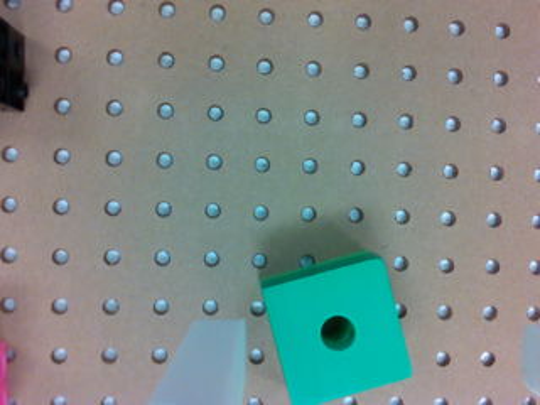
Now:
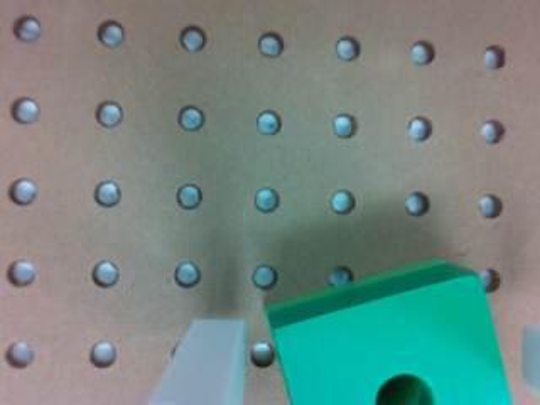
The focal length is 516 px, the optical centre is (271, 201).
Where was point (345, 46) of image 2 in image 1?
[310, 115]
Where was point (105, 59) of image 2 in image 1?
[162, 127]
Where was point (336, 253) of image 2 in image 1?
[304, 246]
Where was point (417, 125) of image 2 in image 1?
[356, 165]
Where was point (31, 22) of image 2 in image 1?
[116, 103]
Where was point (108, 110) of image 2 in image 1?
[164, 157]
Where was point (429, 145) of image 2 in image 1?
[363, 178]
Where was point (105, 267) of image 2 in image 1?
[162, 254]
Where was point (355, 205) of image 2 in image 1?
[316, 215]
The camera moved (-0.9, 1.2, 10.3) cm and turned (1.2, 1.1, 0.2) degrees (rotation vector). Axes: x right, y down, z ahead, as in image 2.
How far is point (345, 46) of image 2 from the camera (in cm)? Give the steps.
Same point in image 1: (310, 115)
Lens distortion: small
Corrected for the turn = (310, 115) rotated by (-1.2, -1.1, -0.2) degrees = (300, 126)
Disparity in y = 126 - 46 = 80 px
Pixels from centre = 126 - 201 = -75 px
Depth = (focal length * move down - pixels from centre * move ahead) / disparity = (516 * 1.2 - (-75) * 10.3) / 80 = (619.2 - (-772.5)) / 80 = 1391.7 / 80 = 17.4 cm
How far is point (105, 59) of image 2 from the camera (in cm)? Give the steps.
Same point in image 1: (162, 127)
Lens distortion: small
Corrected for the turn = (162, 127) rotated by (-1.2, -1.1, -0.2) degrees = (152, 138)
Disparity in y = 138 - 59 = 79 px
Pixels from centre = 138 - 201 = -63 px
Depth = (focal length * move down - pixels from centre * move ahead) / disparity = (516 * 1.2 - (-63) * 10.3) / 79 = (619.2 - (-648.9)) / 79 = 1268.1 / 79 = 16.1 cm
